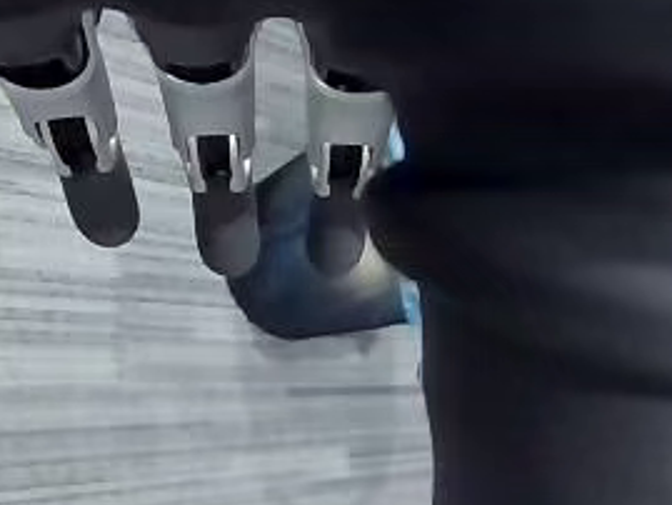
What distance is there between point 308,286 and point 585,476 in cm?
67.4

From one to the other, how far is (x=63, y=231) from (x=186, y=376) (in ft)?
0.55

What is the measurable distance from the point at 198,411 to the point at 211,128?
60.7cm

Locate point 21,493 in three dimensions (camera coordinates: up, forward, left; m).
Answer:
(-0.194, 0.594, 0.253)

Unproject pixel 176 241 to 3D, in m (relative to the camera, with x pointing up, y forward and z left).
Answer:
(0.009, 0.735, 0.153)

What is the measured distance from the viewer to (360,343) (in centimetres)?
86.7

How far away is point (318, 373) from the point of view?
32.11 inches

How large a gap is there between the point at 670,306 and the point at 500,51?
23 millimetres

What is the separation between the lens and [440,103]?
0.06 m

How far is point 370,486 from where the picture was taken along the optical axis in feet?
2.73

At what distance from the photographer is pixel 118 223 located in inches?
6.77

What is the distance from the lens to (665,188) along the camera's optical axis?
5.7 cm

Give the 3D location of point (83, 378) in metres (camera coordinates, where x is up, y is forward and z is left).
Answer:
(-0.109, 0.648, 0.217)

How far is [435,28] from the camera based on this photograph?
0.06 m

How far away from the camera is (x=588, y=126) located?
5.7 centimetres

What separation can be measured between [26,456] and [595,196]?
0.63 meters

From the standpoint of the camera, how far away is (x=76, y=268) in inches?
26.13
